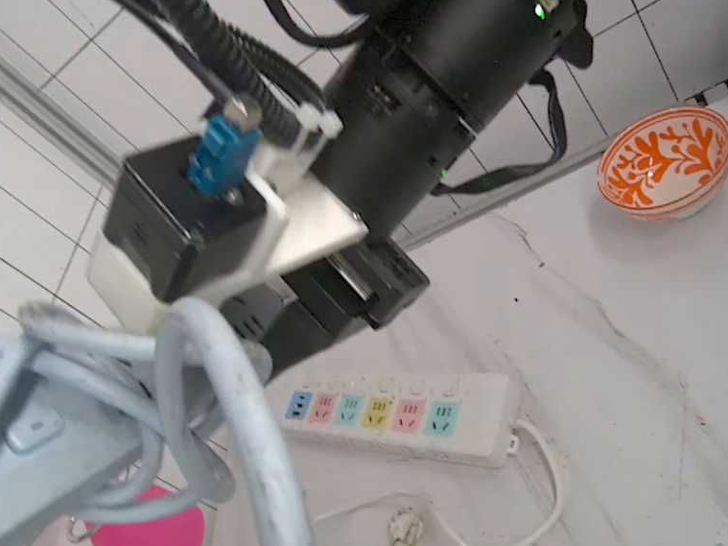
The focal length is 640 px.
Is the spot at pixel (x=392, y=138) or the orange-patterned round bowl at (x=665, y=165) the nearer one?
the spot at pixel (x=392, y=138)
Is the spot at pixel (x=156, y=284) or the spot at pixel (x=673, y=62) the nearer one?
the spot at pixel (x=156, y=284)
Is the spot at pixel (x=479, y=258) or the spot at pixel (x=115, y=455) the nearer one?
the spot at pixel (x=115, y=455)
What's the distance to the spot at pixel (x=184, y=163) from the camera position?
6.7 inches
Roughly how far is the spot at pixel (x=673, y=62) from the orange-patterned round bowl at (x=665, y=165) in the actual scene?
5.8 inches
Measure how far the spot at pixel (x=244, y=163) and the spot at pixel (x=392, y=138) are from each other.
3.1 inches
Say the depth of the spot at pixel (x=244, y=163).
6.8 inches
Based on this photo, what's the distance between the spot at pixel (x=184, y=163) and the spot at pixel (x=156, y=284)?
1.2 inches
